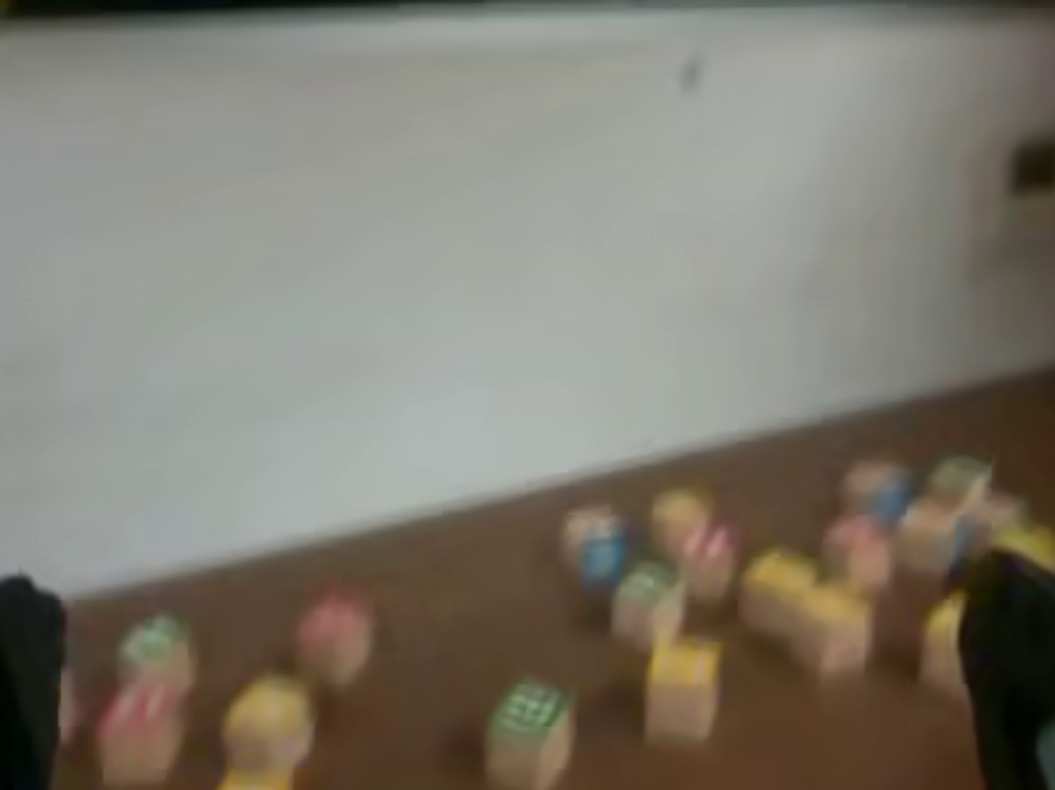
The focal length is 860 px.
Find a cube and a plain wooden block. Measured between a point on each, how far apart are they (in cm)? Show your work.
Cube: at (680, 714), depth ≈ 43.1 cm
Plain wooden block: at (141, 733), depth ≈ 42.5 cm
Gap across the image ≈ 27.0 cm
Depth gap = 43.1 − 42.5 = 0.6 cm
Distance = √(gap across the image² + depth gap²) = √(27.0² + 0.6²) = 27.0 cm
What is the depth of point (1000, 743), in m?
0.08
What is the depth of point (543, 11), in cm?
67.8
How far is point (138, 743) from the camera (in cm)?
42.5
